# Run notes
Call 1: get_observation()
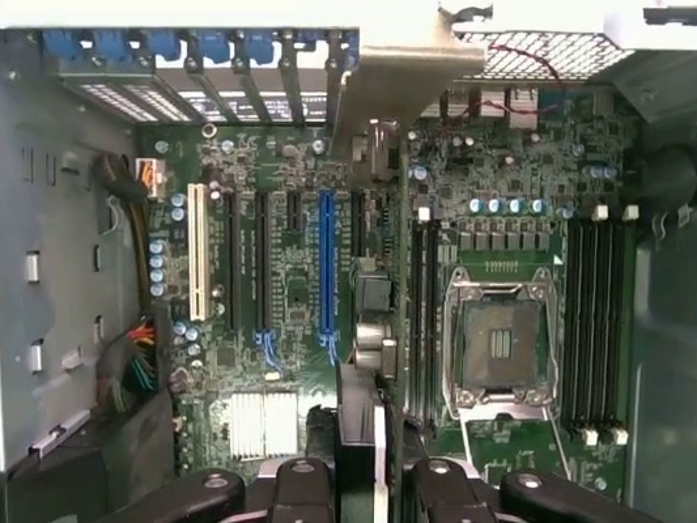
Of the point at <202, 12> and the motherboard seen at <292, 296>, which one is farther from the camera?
The motherboard seen at <292, 296>.
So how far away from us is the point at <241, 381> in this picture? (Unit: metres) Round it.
Roughly 0.34 metres.
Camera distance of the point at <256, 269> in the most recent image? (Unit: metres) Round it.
Roughly 0.33 metres.
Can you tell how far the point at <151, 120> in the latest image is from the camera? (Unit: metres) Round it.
Roughly 0.31 metres.
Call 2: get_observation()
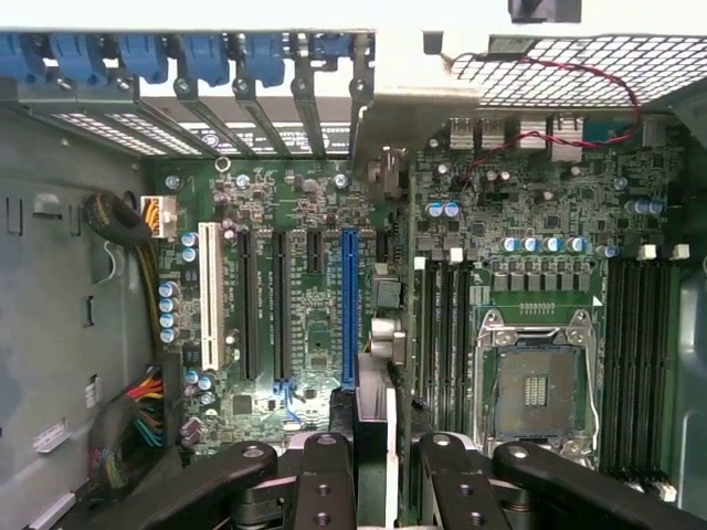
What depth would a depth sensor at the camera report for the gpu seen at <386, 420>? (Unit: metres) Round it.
Roughly 0.11 metres.
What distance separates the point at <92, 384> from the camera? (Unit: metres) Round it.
Roughly 0.21 metres.
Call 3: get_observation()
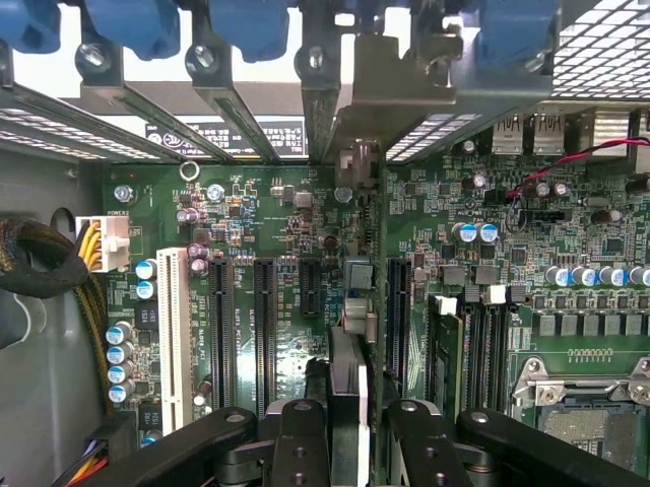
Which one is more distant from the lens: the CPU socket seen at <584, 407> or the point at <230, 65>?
The CPU socket seen at <584, 407>.
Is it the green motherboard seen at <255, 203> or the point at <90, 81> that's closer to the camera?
The point at <90, 81>.
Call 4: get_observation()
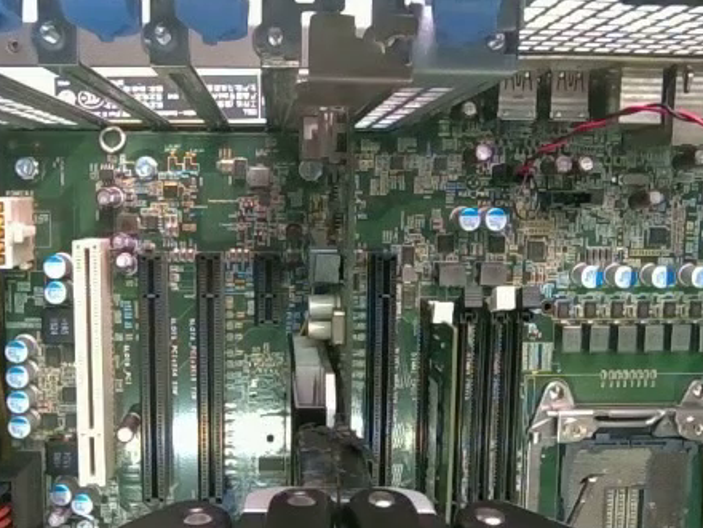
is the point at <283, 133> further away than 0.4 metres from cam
No.
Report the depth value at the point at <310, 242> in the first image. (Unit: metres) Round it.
Roughly 0.34 metres.
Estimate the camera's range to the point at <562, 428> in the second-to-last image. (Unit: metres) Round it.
Roughly 0.19 metres.
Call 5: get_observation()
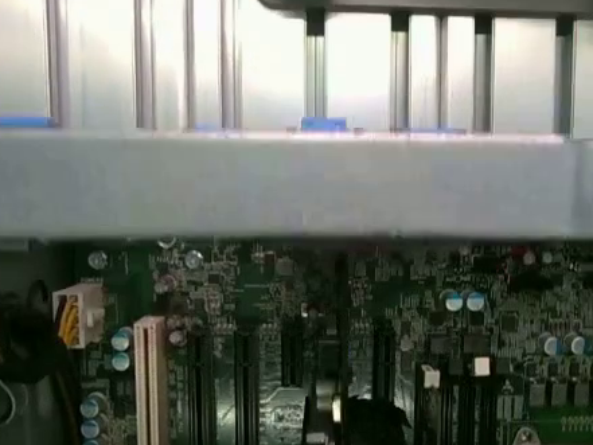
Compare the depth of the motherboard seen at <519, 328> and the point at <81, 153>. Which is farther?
The motherboard seen at <519, 328>.
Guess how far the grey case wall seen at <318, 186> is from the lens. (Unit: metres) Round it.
Roughly 0.08 metres.
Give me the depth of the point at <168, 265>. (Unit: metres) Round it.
Roughly 0.24 metres.
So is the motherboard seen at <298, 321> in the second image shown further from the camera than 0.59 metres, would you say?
No.
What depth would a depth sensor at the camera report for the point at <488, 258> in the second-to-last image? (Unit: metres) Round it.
Roughly 0.23 metres.
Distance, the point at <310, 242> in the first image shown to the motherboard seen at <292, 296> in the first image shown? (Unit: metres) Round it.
Roughly 0.04 metres.
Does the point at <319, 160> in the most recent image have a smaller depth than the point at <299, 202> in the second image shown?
Yes.
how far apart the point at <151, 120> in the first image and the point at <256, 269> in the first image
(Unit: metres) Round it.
Roughly 0.11 metres.
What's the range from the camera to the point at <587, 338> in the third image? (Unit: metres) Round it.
Roughly 0.19 metres.
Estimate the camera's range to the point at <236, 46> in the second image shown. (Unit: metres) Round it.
Roughly 0.14 metres.
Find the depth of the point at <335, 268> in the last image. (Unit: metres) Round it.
Roughly 0.23 metres.
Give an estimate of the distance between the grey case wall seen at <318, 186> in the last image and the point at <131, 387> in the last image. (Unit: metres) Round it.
Roughly 0.19 metres.
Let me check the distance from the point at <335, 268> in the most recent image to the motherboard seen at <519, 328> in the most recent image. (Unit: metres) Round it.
Roughly 0.09 metres.
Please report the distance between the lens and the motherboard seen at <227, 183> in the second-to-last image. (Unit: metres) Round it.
Roughly 0.22 metres.
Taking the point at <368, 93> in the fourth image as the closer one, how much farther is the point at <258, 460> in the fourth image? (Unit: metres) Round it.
Roughly 0.10 metres.
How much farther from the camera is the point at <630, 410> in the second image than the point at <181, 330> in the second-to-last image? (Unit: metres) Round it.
0.05 metres.
